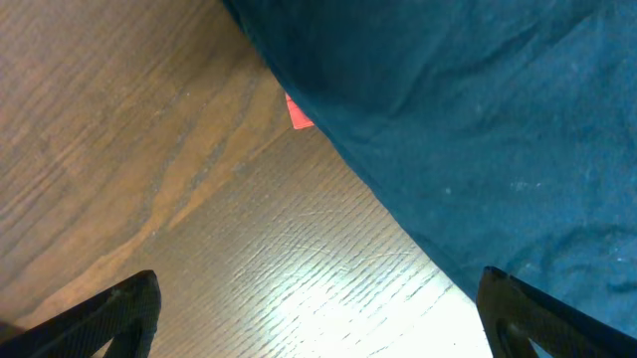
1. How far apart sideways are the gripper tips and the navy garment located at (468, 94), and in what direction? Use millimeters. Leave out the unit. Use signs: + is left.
-95
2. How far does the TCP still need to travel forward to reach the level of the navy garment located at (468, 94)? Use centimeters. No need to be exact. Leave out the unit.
13
